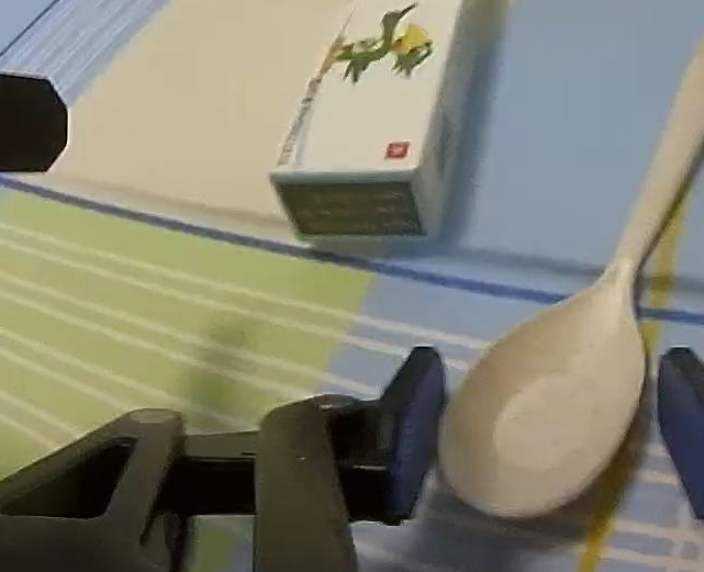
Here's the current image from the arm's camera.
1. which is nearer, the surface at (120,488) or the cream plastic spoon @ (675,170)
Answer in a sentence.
The nearer one is the surface at (120,488).
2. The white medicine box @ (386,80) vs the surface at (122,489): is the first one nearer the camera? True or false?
false
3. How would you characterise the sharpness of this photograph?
Somewhat soft and slightly blurry.
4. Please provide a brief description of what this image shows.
A gripper with dark blue pads is positioned around the bowl of a cream-coloured spoon, with a small white box lying nearby on a blue, green and beige patterned surface.
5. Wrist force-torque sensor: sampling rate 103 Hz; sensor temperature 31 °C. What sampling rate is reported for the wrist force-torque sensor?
103 Hz
